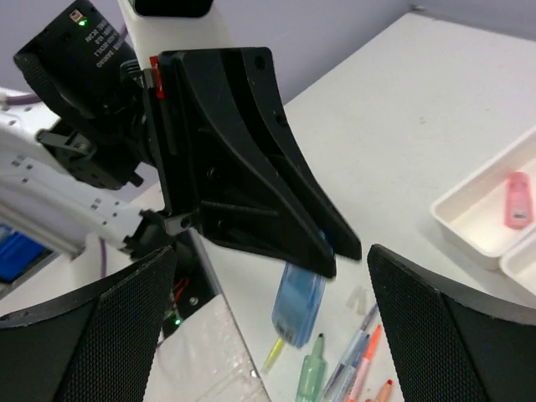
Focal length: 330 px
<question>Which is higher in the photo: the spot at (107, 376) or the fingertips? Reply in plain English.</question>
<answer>The fingertips are higher in the photo.</answer>
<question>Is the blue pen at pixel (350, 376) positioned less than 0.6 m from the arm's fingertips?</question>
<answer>Yep.</answer>
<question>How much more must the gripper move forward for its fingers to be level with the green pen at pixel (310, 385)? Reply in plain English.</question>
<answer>The approach depth from the fingertips to the green pen at pixel (310, 385) is about 6 mm.</answer>
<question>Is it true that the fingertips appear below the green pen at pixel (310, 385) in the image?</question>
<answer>Nope.</answer>
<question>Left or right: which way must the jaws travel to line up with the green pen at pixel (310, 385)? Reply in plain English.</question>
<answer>To center on the green pen at pixel (310, 385), the arm must translate right.</answer>
